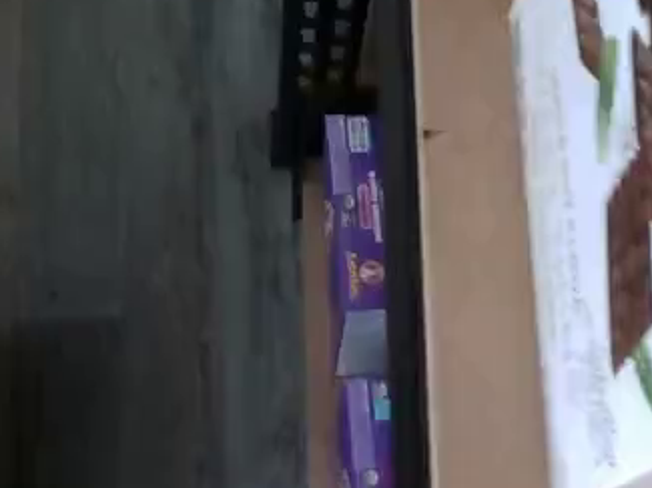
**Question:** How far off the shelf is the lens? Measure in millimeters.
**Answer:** 296mm

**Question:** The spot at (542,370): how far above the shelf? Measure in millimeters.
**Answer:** 0mm

